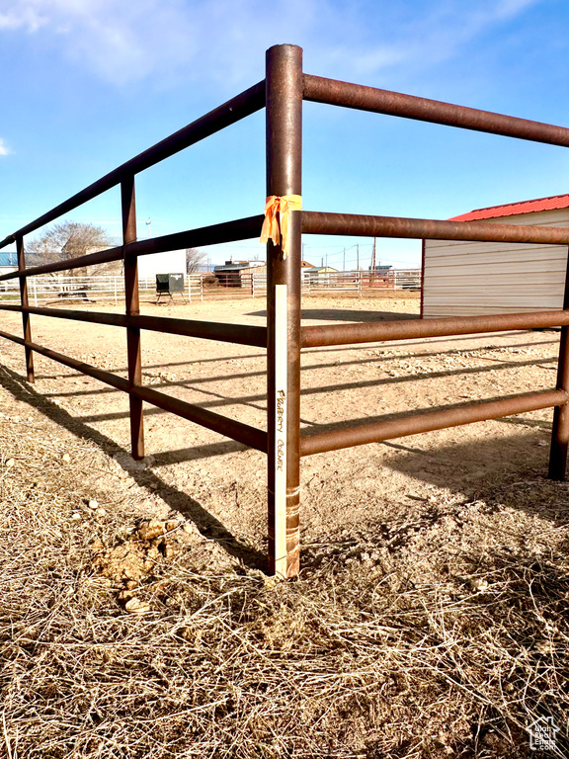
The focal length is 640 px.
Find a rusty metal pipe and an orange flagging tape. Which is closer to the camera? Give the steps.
Rusty metal pipe: pixel (429, 422), depth: about 227.6 cm
Orange flagging tape: pixel (280, 219), depth: about 182.6 cm
Depths: 182.6 < 227.6
Answer: orange flagging tape
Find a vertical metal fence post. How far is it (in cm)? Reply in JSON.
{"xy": [285, 309], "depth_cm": 187.2}
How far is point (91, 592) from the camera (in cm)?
188.8
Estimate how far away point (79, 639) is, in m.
1.688
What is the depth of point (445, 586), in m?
1.905
